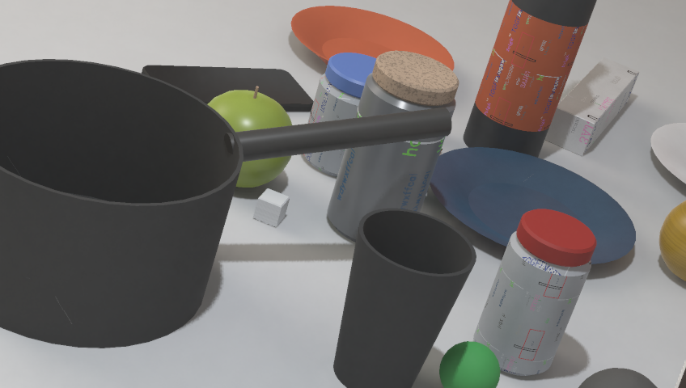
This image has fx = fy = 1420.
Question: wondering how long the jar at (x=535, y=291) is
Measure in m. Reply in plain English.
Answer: I make the jar at (x=535, y=291) about 0.123 m.

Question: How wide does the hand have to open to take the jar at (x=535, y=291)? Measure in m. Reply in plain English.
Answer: Somewhere near 0.060 m.

